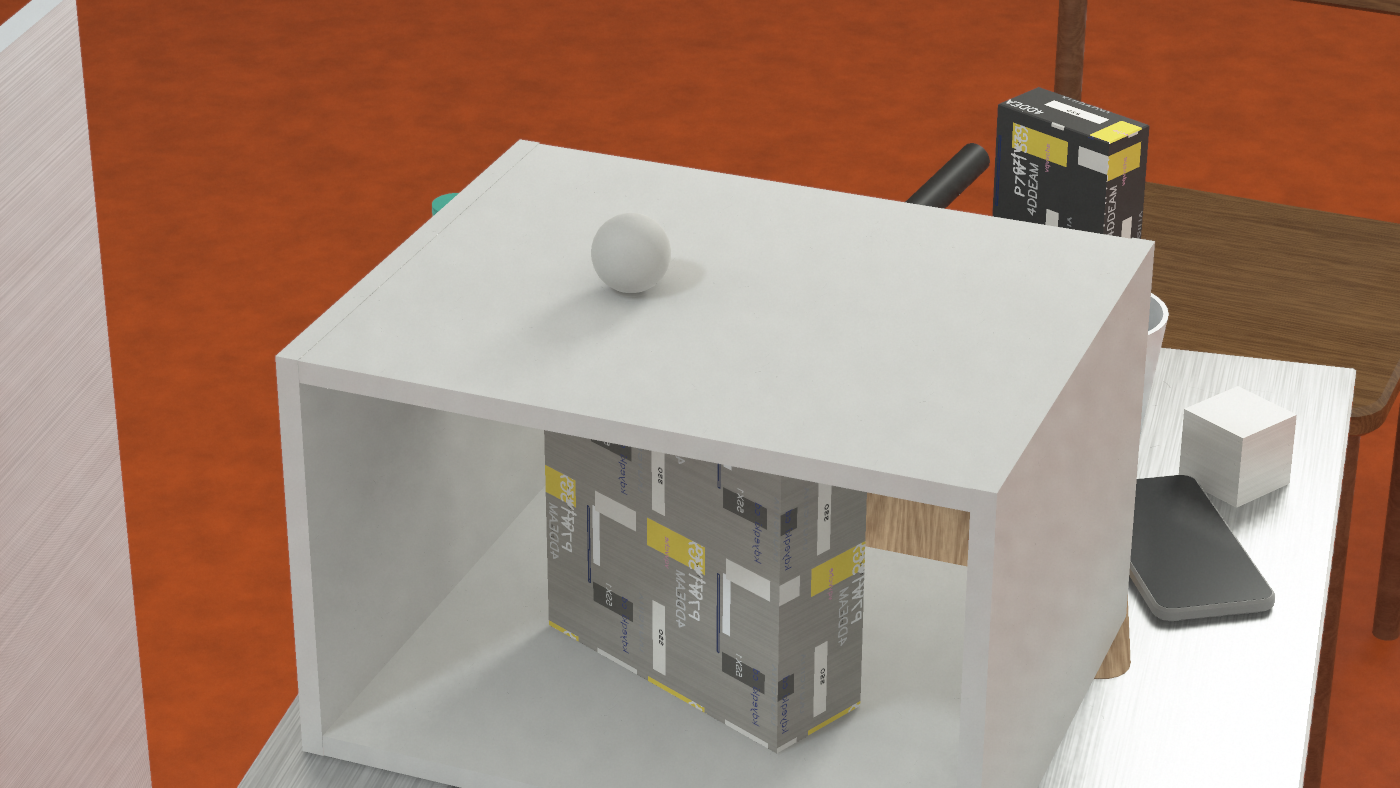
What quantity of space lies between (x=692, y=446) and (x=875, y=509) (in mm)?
409

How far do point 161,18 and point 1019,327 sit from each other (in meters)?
3.521

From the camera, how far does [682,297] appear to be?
5.096 ft

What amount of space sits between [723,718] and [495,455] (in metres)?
0.232

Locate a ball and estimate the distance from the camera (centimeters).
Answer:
(631, 252), 153.2 centimeters

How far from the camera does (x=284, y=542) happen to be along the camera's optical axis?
11.295 ft

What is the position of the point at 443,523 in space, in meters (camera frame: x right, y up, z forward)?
(-0.139, -0.070, 1.691)

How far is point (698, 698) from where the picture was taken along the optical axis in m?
1.610

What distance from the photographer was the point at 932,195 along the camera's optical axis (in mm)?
2065

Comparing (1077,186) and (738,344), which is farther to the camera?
(1077,186)

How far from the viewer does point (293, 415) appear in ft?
4.943

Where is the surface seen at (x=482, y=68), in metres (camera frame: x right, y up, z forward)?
(-0.325, 0.487, 4.676)

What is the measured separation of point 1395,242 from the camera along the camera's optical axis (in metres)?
3.052

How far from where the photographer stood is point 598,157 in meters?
1.707

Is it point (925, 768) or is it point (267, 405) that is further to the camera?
point (267, 405)

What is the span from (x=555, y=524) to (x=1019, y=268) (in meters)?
0.280

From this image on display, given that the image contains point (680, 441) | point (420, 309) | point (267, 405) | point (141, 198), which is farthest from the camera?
point (141, 198)

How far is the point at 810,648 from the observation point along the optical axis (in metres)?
1.567
